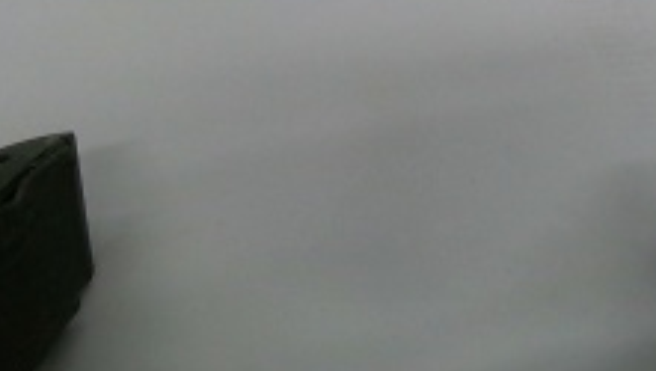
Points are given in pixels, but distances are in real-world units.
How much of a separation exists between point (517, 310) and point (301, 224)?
1.54 inches

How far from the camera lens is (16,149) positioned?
0.267 feet

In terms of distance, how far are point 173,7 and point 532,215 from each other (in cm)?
8.1

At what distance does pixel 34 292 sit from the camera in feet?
0.26

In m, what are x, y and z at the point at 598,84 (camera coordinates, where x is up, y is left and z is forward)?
(0.019, -0.052, 0.122)

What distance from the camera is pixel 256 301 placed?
110 millimetres

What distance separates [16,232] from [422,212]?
2.61 inches

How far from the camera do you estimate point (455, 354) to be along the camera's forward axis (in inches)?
4.19

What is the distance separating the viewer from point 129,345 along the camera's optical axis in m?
0.11

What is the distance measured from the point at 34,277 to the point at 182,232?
0.125 feet

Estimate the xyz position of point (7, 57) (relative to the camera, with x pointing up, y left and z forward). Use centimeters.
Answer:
(2.5, 6.4, 12.7)

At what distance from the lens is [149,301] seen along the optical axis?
111 millimetres

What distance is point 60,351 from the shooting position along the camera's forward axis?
4.25 inches

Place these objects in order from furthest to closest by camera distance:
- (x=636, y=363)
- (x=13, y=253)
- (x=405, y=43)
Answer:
(x=405, y=43), (x=636, y=363), (x=13, y=253)

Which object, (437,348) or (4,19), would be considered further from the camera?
(4,19)

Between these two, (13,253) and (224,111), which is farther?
(224,111)

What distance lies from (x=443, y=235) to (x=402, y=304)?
0.55 inches

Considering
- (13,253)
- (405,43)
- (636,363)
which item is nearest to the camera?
(13,253)

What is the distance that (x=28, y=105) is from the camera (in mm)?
123

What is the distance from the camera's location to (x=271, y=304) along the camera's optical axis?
11.0 centimetres

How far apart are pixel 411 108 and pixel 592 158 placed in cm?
3.4

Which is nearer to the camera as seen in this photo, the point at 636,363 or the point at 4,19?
the point at 636,363

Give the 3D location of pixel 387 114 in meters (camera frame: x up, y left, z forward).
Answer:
(0.014, -0.011, 0.121)
